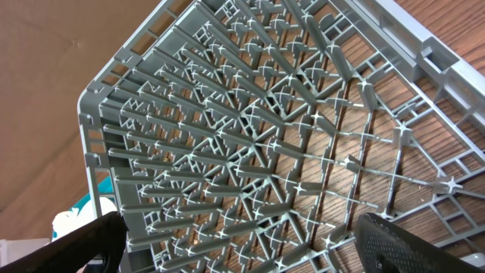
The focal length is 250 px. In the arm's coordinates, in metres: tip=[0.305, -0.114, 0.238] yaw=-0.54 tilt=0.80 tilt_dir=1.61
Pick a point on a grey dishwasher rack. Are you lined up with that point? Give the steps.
Grey dishwasher rack: pixel (250, 136)
Spot straight below the gripper: (338, 202)
Gap right in the picture ≈ -0.114 m
Gap up in the picture ≈ 0.090 m
Picture right, in the arm's axes = (cos(yaw), sin(yaw)) = (cos(-0.54), sin(-0.54)) = (0.858, -0.514)
Picture up, in the arm's axes = (-sin(yaw), cos(yaw)) = (0.514, 0.858)
Move = gap right × picture right + gap up × picture up = -0.114 × (0.858, -0.514) + 0.090 × (0.514, 0.858) = (-0.052, 0.136) m
Target = tip + move = (0.305, -0.114) + (-0.052, 0.136) = (0.253, 0.022) m
Length of the move = √((-0.052)² + 0.136²) = 0.146 m
Lined up (within 0.02 m)? 0.146 ≥ 0.02, so no
